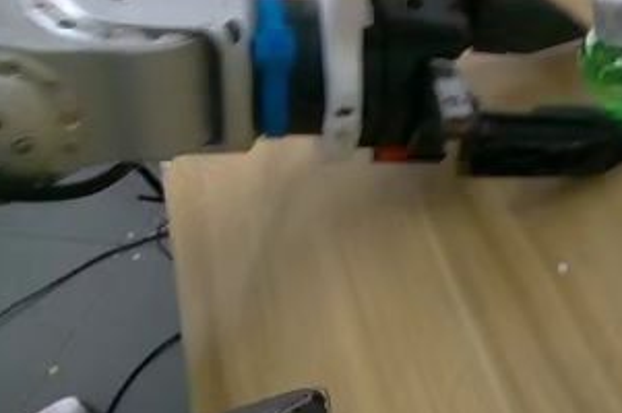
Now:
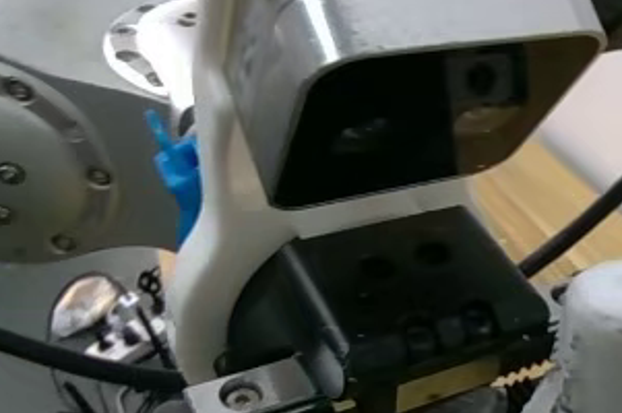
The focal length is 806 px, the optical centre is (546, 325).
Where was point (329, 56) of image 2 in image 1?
moved
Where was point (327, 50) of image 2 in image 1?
moved
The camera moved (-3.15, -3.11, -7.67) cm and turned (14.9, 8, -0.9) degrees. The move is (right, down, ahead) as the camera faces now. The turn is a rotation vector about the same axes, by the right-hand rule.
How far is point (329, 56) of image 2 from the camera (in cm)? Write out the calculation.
Same point in image 1: it moved, so can't triangulate
Depth by eye ≈ 8.8 cm
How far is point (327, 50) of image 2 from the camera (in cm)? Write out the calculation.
Same point in image 1: it moved, so can't triangulate
Depth by eye ≈ 8.8 cm
